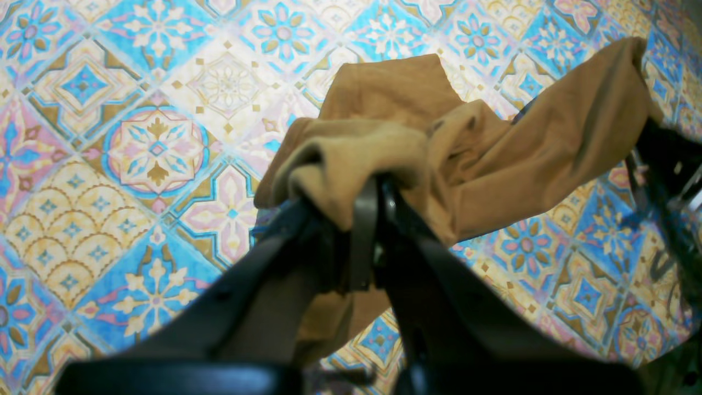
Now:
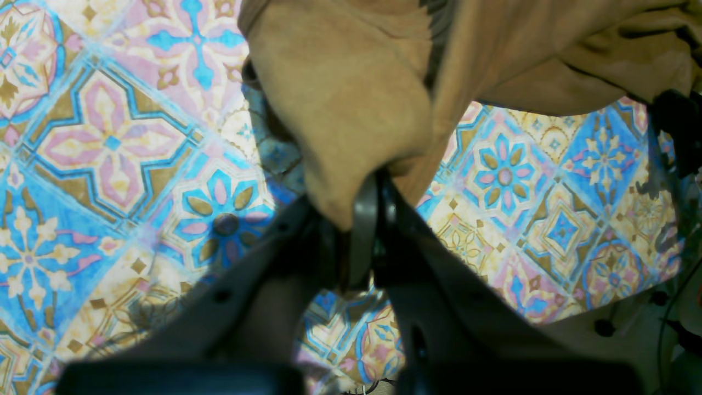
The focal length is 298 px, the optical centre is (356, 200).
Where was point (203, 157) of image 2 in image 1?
hidden
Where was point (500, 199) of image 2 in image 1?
[525, 264]
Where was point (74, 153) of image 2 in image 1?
[206, 221]
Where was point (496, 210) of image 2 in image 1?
[523, 274]
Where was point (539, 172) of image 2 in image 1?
[557, 242]
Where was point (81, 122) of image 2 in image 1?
[214, 199]
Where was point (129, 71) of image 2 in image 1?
[250, 165]
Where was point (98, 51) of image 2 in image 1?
[232, 153]
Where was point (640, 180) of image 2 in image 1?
[649, 251]
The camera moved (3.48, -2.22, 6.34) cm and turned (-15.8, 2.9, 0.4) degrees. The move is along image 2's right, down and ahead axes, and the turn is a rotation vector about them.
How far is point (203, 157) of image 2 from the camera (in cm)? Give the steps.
In image 1: hidden, so can't triangulate
Depth by eye ≈ 21.0 cm
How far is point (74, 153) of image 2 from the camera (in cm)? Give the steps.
In image 1: (206, 221)
Lens distortion: small
Corrected for the turn = (206, 221) rotated by (15.8, -2.9, -0.4) degrees = (183, 138)
Parallax in x = 183 - 74 = 109 px
Pixels from centre = 183 - 356 = -173 px
Depth = (focal length · move right - pixels from centre · move ahead) / parallax = (298 · 3.48 - (-173) · 6.34) / 109 = (1037.04 - (-1096.82)) / 109 = 2133.86 / 109 = 19.6 cm
